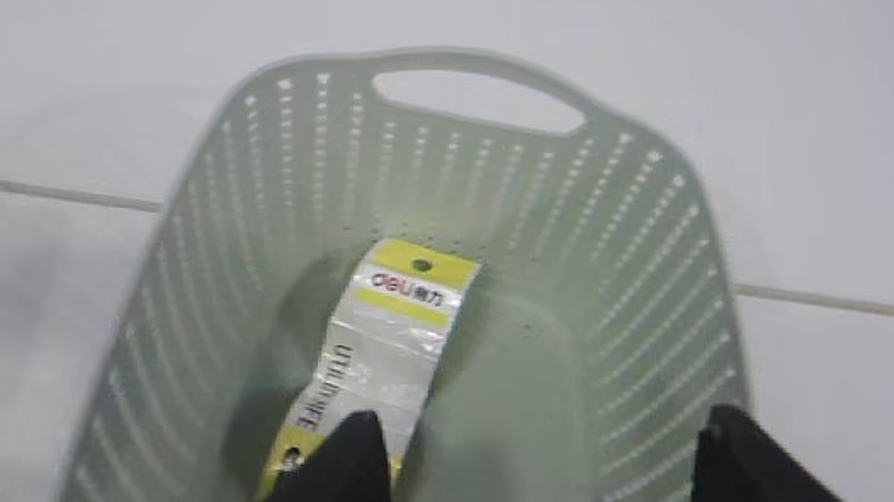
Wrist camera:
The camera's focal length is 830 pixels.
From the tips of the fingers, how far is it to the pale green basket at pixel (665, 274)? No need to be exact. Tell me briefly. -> About 15 cm from the pale green basket at pixel (665, 274).
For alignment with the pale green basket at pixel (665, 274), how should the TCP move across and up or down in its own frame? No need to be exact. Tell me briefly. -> You'd move 4 cm right and 4 cm down.
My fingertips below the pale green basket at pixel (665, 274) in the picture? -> Yes.
